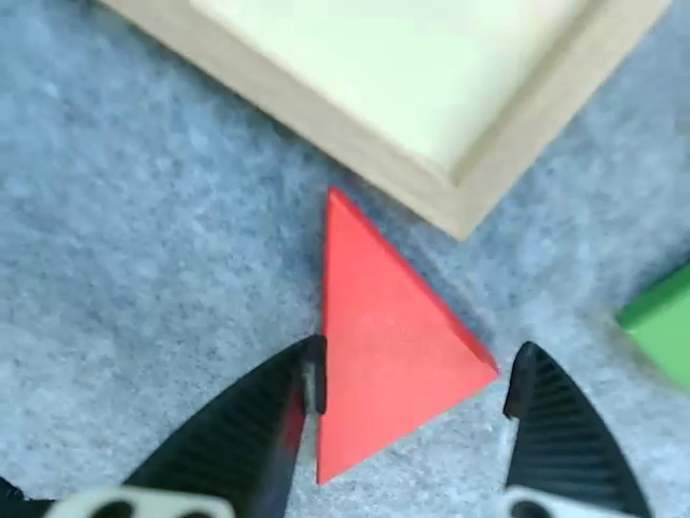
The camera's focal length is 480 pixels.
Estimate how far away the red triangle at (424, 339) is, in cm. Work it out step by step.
True size ~ 4.1 cm
Endpoints: (326, 336), (478, 341)
Size in the image = sqrt((478 - 326)**2 + (341 - 336)**2) = 152 px
Distance from the camera = focal length * true size / size in the image = 480 * 4.1 / 152 = 12.9 cm
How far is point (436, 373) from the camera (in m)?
0.13
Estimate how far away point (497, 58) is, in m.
0.10
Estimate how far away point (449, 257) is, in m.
0.12
